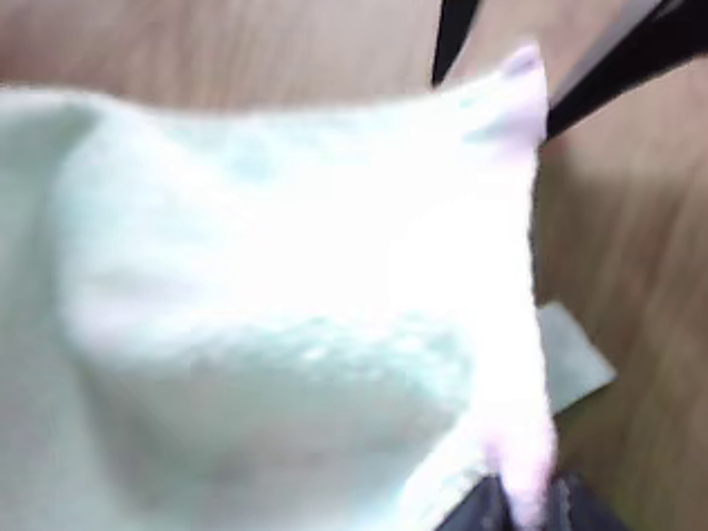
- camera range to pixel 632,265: 289 mm
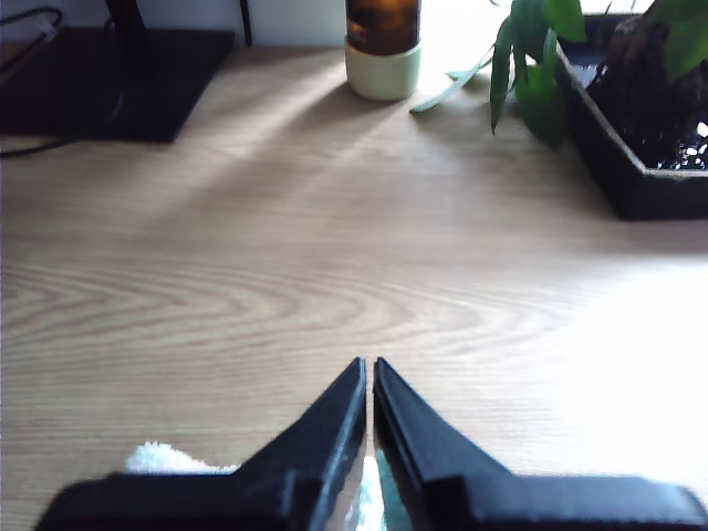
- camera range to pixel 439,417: 96 mm
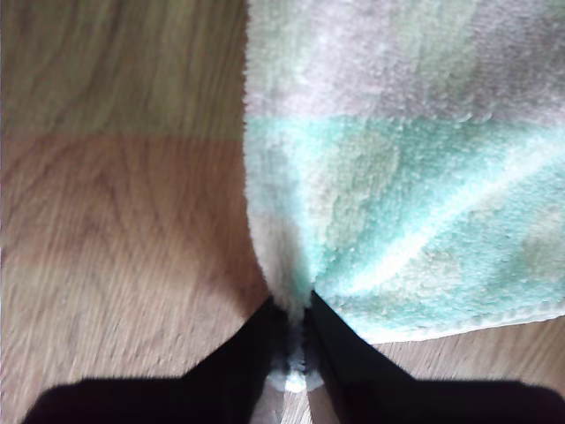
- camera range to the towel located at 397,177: 122 mm
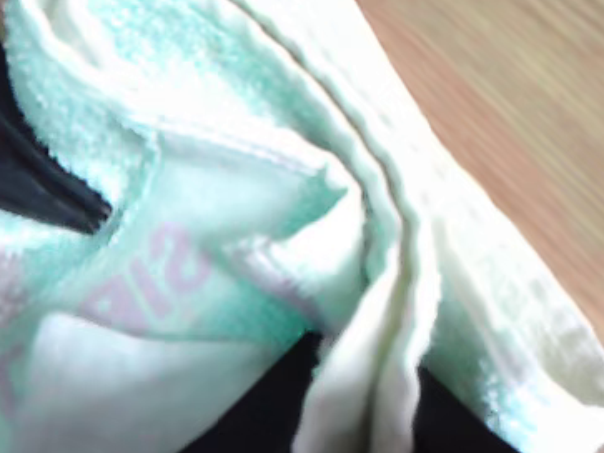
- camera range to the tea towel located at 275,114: 123 mm
